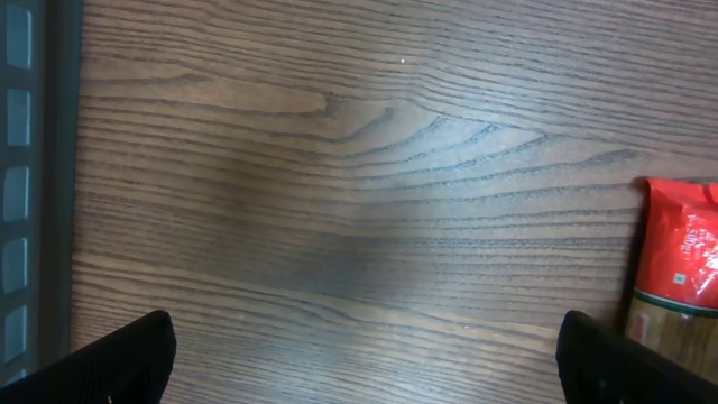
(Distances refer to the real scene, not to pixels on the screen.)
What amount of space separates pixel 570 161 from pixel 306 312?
0.619ft

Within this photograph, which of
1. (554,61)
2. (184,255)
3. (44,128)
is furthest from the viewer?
(184,255)

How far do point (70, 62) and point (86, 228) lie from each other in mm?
100

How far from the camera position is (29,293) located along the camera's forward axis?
19.0cm

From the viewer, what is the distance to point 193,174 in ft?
0.735

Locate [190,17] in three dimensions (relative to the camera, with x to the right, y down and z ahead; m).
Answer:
(-0.100, -0.109, 0.212)

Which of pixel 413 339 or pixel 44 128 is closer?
pixel 44 128

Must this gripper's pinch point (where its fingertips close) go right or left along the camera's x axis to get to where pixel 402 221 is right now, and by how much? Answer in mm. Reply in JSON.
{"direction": "right", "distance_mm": 26}

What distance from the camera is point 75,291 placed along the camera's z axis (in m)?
0.236

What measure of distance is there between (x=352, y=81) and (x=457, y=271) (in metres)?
0.133

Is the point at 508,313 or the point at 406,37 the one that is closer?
the point at 406,37

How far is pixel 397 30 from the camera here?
21.1cm

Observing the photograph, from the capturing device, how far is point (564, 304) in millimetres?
231

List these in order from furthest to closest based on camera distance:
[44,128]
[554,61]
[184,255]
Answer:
1. [184,255]
2. [554,61]
3. [44,128]

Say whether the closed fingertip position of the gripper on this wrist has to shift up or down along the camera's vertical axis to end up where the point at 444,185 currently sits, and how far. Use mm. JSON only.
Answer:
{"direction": "up", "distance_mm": 44}

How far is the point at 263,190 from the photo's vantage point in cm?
22.5

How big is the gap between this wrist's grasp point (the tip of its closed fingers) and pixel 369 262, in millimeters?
135

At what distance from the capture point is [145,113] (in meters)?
0.219

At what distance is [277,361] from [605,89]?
26.5cm

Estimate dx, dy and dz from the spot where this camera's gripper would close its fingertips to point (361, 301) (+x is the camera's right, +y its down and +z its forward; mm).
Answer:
(1, 29, 138)

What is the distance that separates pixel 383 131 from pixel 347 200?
1.84 inches

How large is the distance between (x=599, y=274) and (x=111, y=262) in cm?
31.2

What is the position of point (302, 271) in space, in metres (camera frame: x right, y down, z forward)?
(-0.037, 0.043, 0.231)

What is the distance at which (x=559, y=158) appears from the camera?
219 millimetres

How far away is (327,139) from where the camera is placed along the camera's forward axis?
0.220 metres

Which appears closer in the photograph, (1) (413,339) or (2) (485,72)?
(2) (485,72)

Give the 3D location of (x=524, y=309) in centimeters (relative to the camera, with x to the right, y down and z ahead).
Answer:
(10.5, 6.8, 23.2)
